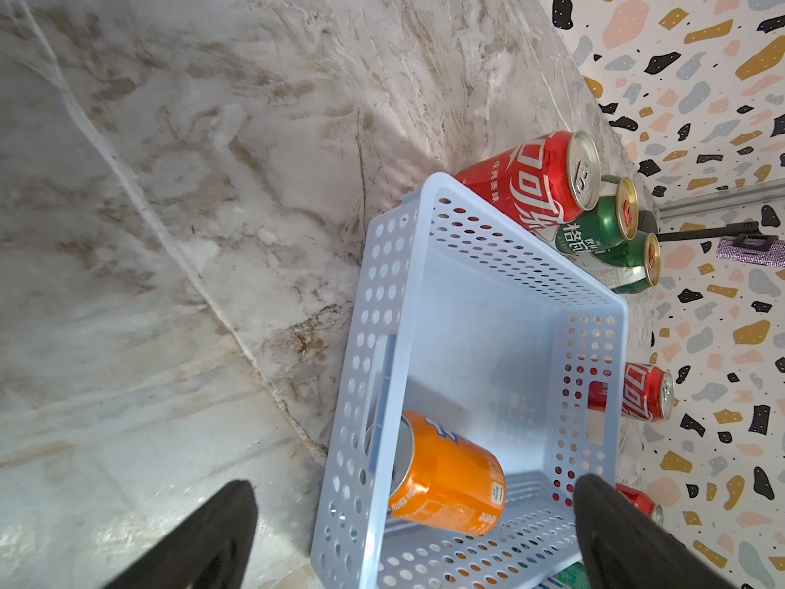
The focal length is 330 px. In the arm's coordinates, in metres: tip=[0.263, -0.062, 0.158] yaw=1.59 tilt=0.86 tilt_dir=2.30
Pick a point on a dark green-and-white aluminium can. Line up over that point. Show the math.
Dark green-and-white aluminium can: pixel (626, 266)
Spot straight below the gripper: (258, 403)
Offset right in the picture ≈ 0.322 m
Offset up in the picture ≈ 0.100 m
Picture right, in the arm's axes = (cos(yaw), sin(yaw)) = (cos(1.59), sin(1.59)) = (-0.019, 1.000)
Picture up, in the arm's axes = (-sin(yaw), cos(yaw)) = (-1.000, -0.019)
Move = offset right · picture right + offset up · picture up = 0.322 · (-0.019, 1.000) + 0.100 · (-1.000, -0.019) = (-0.106, 0.320) m
Target = tip + move = (0.263, -0.062) + (-0.106, 0.320) = (0.157, 0.258) m
Length of the move = √((-0.106)² + 0.320²) = 0.337 m
Lined up before the move (within 0.02 m)? 0.337 ≥ 0.02, so no
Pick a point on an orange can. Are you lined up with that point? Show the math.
Orange can: pixel (450, 489)
Spot straight below the gripper: (258, 403)
Offset right in the picture ≈ 0.099 m
Offset up in the picture ≈ -0.056 m
Picture right, in the arm's axes = (cos(yaw), sin(yaw)) = (cos(1.59), sin(1.59)) = (-0.019, 1.000)
Picture up, in the arm's axes = (-sin(yaw), cos(yaw)) = (-1.000, -0.019)
Move = offset right · picture right + offset up · picture up = 0.099 · (-0.019, 1.000) + (-0.056) · (-1.000, -0.019) = (0.054, 0.100) m
Target = tip + move = (0.263, -0.062) + (0.054, 0.100) = (0.317, 0.038) m
Length of the move = √(0.054² + 0.100²) = 0.114 m
Lined up (within 0.02 m)? 0.114 ≥ 0.02, so no
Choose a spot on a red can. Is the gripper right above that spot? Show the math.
Red can: pixel (541, 180)
Spot straight below the gripper: (258, 403)
Offset right in the picture ≈ 0.158 m
Offset up in the picture ≈ 0.141 m
Picture right, in the arm's axes = (cos(yaw), sin(yaw)) = (cos(1.59), sin(1.59)) = (-0.019, 1.000)
Picture up, in the arm's axes = (-sin(yaw), cos(yaw)) = (-1.000, -0.019)
Move = offset right · picture right + offset up · picture up = 0.158 · (-0.019, 1.000) + 0.141 · (-1.000, -0.019) = (-0.144, 0.155) m
Target = tip + move = (0.263, -0.062) + (-0.144, 0.155) = (0.119, 0.093) m
Length of the move = √((-0.144)² + 0.155²) = 0.212 m
Lined up (within 0.02 m)? 0.212 ≥ 0.02, so no
